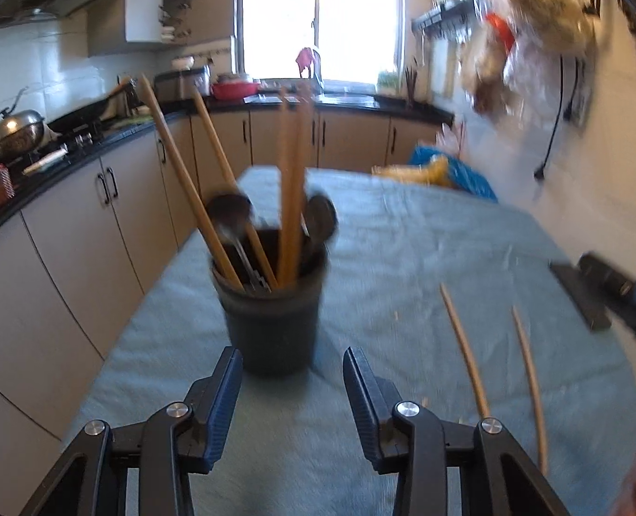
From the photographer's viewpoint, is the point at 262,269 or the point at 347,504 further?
the point at 262,269

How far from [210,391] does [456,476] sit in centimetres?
20.1

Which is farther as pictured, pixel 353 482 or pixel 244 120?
pixel 244 120

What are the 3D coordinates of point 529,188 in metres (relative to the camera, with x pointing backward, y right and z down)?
(-0.706, 0.664, -0.228)

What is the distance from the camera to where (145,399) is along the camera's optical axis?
0.602 ft

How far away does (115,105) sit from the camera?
4.140 ft

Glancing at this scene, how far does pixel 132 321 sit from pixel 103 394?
0.089m

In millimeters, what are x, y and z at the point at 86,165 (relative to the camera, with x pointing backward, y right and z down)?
(-701, -762, -334)

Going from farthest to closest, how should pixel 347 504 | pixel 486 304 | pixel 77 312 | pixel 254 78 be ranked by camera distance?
1. pixel 254 78
2. pixel 77 312
3. pixel 486 304
4. pixel 347 504

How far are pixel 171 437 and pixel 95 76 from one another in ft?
6.307

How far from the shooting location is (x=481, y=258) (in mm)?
398

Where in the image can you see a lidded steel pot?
(12,130)

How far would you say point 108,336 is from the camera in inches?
34.80

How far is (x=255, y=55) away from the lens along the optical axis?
66.85 inches

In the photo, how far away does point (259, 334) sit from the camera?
188 mm

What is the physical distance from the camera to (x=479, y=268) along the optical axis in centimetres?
37.5

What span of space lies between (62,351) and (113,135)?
33.45 inches

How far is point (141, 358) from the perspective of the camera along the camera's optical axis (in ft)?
0.706
